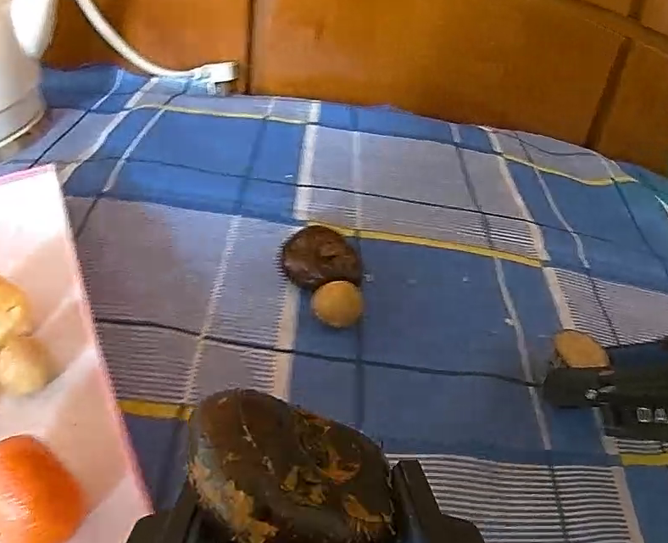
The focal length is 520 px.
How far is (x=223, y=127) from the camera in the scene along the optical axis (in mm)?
420

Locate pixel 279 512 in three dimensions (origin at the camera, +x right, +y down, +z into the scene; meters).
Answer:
(-0.009, 0.042, 0.084)

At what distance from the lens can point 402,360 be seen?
256mm

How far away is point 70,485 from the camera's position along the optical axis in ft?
0.471

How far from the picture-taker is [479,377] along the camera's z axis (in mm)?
254

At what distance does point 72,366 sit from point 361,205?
21.8 centimetres

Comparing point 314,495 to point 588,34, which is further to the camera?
point 588,34

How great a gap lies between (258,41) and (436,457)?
0.431 metres

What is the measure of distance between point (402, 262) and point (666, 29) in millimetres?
441

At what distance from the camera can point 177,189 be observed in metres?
0.337

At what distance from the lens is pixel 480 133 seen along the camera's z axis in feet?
1.583

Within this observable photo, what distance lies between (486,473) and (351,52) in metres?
0.419

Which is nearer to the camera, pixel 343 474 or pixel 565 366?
pixel 343 474

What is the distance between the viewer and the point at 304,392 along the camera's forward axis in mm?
230

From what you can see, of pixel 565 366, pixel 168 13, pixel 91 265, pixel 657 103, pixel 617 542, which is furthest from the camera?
pixel 657 103

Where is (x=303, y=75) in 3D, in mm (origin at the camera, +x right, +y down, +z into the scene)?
(-29, -202, 508)

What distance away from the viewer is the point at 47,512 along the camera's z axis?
0.437 ft

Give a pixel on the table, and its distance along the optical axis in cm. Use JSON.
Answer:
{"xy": [477, 338], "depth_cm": 27.7}

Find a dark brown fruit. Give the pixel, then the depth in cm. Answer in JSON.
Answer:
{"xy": [296, 492], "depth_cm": 8.8}
